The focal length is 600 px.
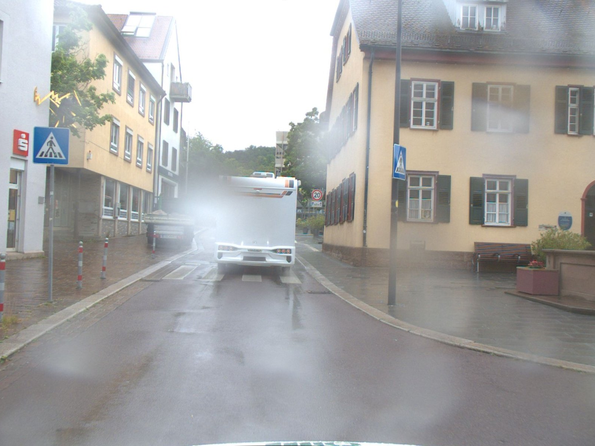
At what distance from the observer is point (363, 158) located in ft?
67.2

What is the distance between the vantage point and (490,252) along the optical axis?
20280 millimetres

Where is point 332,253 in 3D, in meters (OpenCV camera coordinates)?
(1.59, 1.35, 27.64)

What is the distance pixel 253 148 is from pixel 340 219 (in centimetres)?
944

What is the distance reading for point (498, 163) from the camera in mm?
20764

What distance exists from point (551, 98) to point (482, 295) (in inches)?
272

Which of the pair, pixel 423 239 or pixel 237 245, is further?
pixel 423 239

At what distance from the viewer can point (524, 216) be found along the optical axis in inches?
812

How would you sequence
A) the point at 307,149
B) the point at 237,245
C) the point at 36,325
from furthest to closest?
the point at 307,149 > the point at 237,245 > the point at 36,325

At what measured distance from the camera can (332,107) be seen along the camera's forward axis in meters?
31.5

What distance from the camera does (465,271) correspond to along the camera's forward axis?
66.6 ft

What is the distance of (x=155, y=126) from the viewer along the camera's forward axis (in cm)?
4340

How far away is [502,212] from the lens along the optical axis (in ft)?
68.4

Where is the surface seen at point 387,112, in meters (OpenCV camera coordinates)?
(3.07, -3.59, 20.60)

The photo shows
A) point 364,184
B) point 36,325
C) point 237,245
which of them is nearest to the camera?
point 36,325

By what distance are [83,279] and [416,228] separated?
12001 mm

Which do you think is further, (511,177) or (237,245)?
(511,177)

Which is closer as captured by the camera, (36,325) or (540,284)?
(36,325)

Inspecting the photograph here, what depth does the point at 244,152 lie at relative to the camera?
16.2 meters

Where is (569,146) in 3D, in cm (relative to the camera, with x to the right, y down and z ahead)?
(933, -252, 2087)

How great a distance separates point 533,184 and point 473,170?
213 cm

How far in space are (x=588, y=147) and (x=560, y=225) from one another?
2758mm

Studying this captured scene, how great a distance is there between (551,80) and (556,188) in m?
3.54
